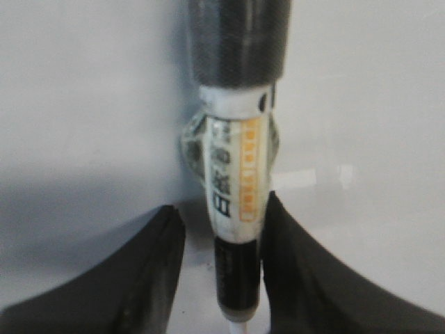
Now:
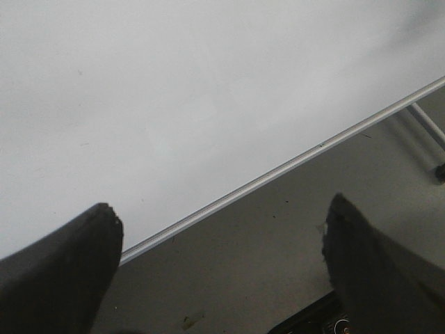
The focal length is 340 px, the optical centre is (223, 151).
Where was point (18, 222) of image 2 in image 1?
out of view
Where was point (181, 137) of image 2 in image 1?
out of view
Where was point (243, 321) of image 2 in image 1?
out of view
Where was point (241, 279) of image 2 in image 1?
out of view
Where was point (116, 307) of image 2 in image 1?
out of view
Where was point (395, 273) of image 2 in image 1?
on the gripper
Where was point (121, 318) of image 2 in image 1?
out of view
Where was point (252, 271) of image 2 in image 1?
out of view
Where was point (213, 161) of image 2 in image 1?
out of view
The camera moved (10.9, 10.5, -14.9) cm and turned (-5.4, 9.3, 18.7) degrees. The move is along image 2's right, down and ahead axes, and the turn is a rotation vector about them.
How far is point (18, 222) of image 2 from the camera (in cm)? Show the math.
In image 1: out of view, so can't triangulate
Depth ≈ 33.8 cm
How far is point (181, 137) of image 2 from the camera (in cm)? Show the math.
In image 1: out of view, so can't triangulate
Depth ≈ 37.0 cm
